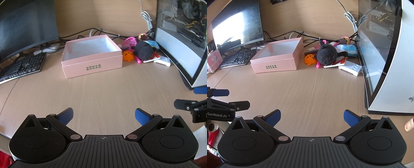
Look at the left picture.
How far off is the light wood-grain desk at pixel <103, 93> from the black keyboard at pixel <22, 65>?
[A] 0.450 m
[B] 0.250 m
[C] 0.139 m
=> A
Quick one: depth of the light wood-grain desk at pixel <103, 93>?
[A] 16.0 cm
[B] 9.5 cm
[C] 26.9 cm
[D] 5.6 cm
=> C
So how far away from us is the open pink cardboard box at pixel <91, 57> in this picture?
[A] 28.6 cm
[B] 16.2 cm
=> A
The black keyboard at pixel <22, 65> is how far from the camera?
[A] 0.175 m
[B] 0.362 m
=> B
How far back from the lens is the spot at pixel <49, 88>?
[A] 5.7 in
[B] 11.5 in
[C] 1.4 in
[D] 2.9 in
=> B
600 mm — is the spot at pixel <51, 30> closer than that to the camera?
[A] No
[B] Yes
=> B
